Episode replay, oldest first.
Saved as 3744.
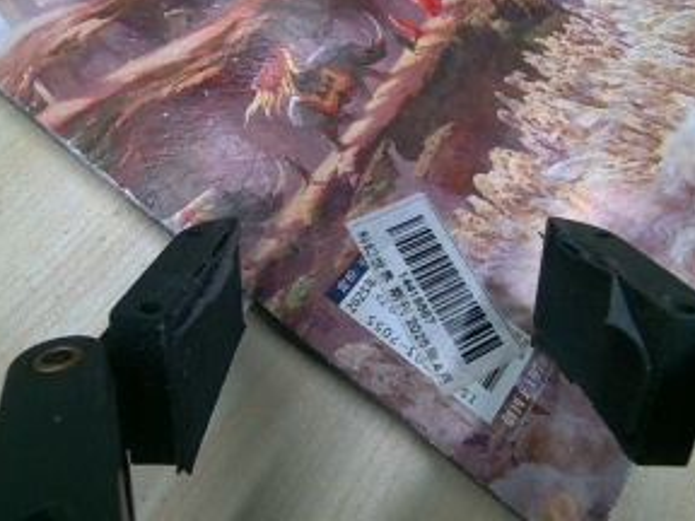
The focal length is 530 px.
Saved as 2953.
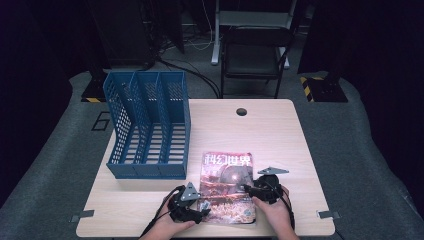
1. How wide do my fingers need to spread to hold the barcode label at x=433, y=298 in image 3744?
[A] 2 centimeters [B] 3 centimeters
A
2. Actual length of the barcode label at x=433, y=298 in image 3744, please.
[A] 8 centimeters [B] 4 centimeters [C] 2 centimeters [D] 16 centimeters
B
